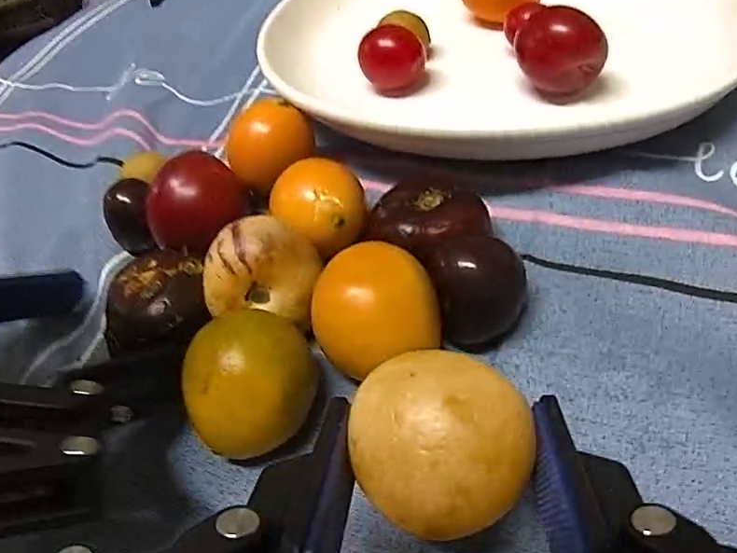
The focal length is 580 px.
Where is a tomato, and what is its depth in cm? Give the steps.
Pixel: (390, 53)
Edge pixels: (367, 77), (419, 39)
Apparent size = √((419 - 367)² + (77 - 39)²) = 64 px
Actual size ≈ 2.9 cm
Distance = focal length × actual size / apparent size = 580 × 2.9 / 64 = 26.3 cm
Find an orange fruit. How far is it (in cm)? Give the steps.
Pixel: (374, 305)
Edge pixels: (312, 330), (430, 281)
Apparent size = √((430 - 312)² + (330 - 281)²) = 128 px
Actual size ≈ 3.5 cm
Distance = focal length × actual size / apparent size = 580 × 3.5 / 128 = 15.9 cm
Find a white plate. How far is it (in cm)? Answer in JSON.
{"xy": [686, 35], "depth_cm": 26.3}
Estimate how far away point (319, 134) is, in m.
0.25
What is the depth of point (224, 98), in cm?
29.1
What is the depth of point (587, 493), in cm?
8.5
